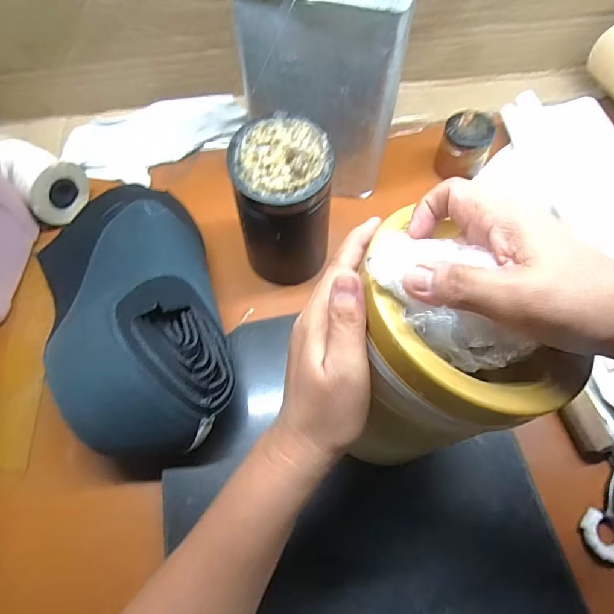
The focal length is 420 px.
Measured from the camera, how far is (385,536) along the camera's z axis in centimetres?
35.1

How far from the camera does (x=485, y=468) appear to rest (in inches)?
14.61

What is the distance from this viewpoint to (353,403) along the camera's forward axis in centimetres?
23.0

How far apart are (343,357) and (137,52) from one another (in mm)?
490

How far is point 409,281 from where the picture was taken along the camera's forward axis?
8.59 inches

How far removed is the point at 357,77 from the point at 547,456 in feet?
1.33

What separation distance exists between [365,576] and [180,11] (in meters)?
0.58

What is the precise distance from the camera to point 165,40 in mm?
498

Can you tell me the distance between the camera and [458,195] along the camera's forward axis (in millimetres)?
234

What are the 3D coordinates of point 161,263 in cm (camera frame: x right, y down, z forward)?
(-14.2, -4.3, 41.2)

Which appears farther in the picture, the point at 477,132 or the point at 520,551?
the point at 477,132

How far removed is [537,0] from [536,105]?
11.7 cm

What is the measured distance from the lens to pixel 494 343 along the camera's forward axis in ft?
0.76

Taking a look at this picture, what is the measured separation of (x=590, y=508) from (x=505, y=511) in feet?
0.29

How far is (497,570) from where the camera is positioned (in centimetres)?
33.5

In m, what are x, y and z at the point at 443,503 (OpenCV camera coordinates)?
(0.115, 0.166, 0.359)

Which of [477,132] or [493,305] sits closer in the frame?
[493,305]

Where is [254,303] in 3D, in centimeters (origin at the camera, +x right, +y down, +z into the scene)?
(-5.8, -0.4, 47.4)

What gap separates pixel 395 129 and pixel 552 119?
201 mm

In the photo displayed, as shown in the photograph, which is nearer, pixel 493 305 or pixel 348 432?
pixel 493 305

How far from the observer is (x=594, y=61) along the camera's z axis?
1.863 feet

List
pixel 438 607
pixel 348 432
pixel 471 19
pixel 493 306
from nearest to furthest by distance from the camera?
1. pixel 493 306
2. pixel 348 432
3. pixel 438 607
4. pixel 471 19

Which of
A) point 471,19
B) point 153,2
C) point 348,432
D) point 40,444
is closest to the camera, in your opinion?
point 348,432
